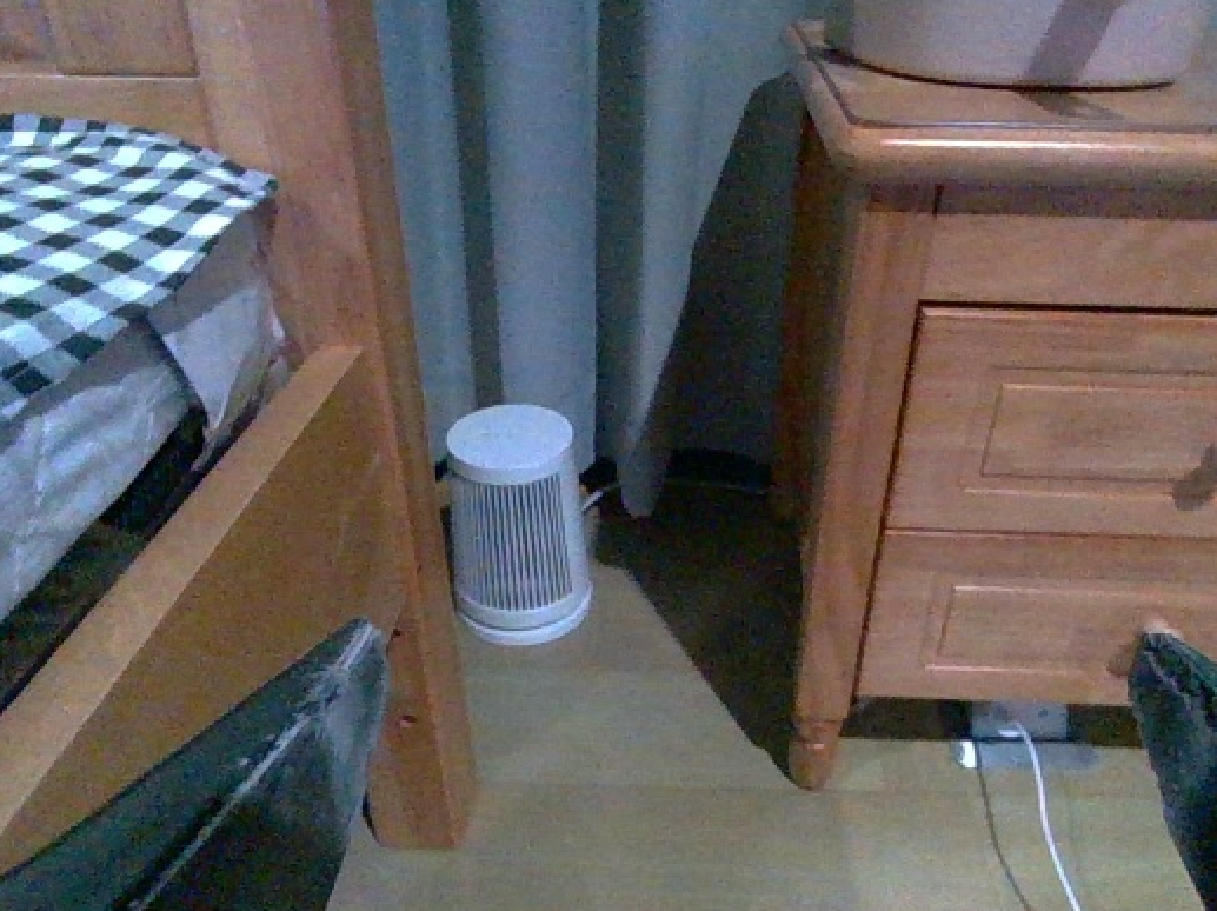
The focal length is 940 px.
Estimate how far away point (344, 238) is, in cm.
43.1
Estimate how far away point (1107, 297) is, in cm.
47.8
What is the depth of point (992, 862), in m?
0.67
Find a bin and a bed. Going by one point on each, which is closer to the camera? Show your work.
Bin: at (514, 523), depth ≈ 82.7 cm
Bed: at (62, 309), depth ≈ 28.2 cm
Comparison: 28.2 < 82.7
Closer: bed
